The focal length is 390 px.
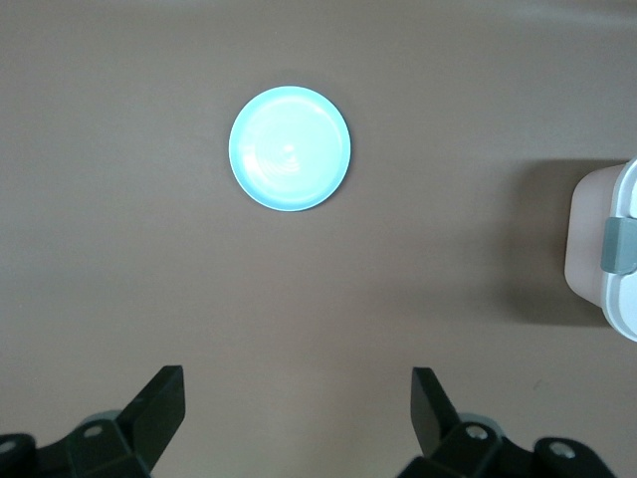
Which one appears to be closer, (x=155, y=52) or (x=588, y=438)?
(x=155, y=52)

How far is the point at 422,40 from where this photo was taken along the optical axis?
0.57 m

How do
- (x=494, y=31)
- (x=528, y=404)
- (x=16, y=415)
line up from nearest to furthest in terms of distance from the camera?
(x=494, y=31) < (x=528, y=404) < (x=16, y=415)

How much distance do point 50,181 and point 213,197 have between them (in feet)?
0.90

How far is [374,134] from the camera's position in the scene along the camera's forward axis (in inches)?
23.20

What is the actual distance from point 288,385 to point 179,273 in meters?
0.26

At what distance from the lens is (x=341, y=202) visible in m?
0.60

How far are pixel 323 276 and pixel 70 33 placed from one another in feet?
1.80

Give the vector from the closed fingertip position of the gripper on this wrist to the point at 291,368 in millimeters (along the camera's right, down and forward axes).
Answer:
(-41, 148, 481)

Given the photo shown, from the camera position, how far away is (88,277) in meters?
0.65

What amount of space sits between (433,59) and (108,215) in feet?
1.86

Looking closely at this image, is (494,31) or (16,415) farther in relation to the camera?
(16,415)

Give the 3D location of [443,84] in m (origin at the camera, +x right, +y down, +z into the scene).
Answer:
(0.182, -0.238, 0.574)

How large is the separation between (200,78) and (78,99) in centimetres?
20.3

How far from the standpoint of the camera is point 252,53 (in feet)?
1.92

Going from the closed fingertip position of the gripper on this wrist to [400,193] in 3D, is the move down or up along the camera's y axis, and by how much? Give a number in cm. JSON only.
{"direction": "up", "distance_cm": 13.9}

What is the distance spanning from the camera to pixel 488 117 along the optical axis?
0.58 m

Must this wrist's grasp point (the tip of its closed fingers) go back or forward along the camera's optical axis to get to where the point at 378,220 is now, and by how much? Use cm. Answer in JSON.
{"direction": "forward", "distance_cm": 44.1}

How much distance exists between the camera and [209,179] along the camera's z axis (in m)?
0.61

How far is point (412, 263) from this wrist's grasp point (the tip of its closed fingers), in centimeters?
47.3

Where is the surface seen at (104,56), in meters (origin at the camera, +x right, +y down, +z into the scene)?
(-0.341, -0.293, 0.598)

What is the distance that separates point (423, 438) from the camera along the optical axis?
0.13 meters

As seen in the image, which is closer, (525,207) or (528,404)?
(525,207)

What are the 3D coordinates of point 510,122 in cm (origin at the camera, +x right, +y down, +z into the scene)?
(28.3, -18.0, 57.5)

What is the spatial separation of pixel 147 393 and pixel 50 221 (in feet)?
2.14

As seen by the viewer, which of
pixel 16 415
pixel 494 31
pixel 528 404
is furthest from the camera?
pixel 16 415

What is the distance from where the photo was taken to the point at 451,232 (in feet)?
1.97
